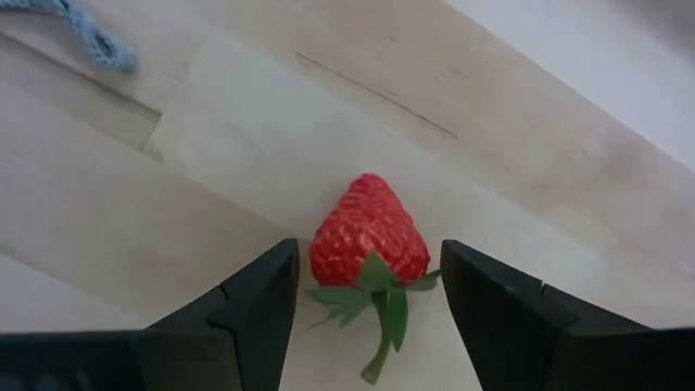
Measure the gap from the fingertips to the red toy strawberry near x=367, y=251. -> About 1.6 cm from the red toy strawberry near x=367, y=251.
